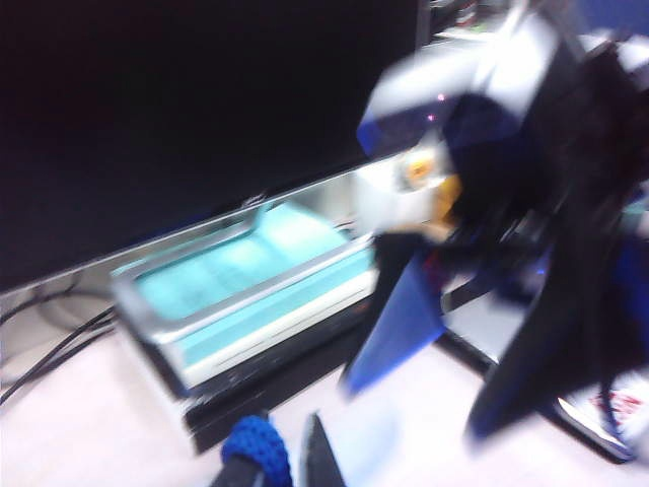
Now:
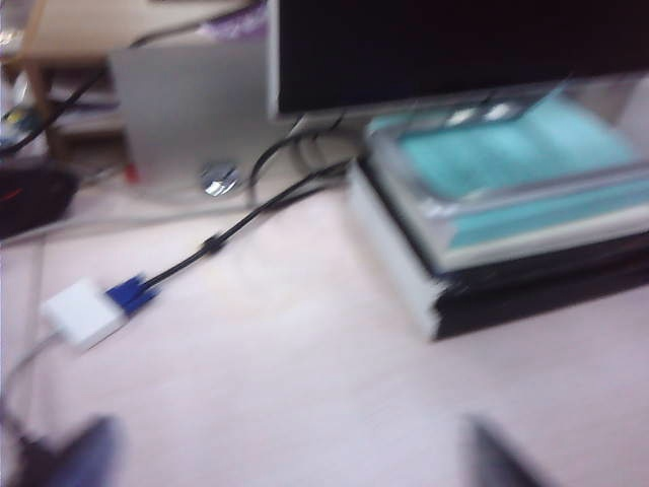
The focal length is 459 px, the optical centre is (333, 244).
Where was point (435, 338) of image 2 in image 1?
[198, 451]
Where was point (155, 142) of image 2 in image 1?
out of view
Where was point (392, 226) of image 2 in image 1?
[145, 359]
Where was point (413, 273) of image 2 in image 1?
[166, 397]
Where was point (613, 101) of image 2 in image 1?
[342, 194]
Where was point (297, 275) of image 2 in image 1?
[62, 435]
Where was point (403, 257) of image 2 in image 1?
[157, 384]
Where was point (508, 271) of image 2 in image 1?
[250, 367]
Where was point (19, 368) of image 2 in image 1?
out of view
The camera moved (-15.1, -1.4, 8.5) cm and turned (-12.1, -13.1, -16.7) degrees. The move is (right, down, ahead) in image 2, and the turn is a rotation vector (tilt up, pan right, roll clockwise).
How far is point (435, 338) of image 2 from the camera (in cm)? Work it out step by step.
Match in image 1: (198, 451)
Lens distortion: small
Without the rotation = (198, 451) rotated by (12.1, 13.1, 16.7) degrees = (276, 310)
Parallax in x = 276 - 435 = -159 px
Pixels from centre = 276 - 333 = -57 px
Depth = (focal length * move right - pixels from centre * move ahead) / parallax = (459 * (-15.1) - (-57) * 8.5) / (-159) = (-6930.9 - (-484.5)) / (-159) = -6446.4 / (-159) = 40.5 cm
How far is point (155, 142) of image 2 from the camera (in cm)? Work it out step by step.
Match in image 1: out of view, so can't triangulate
Estimated depth ~ 49.0 cm
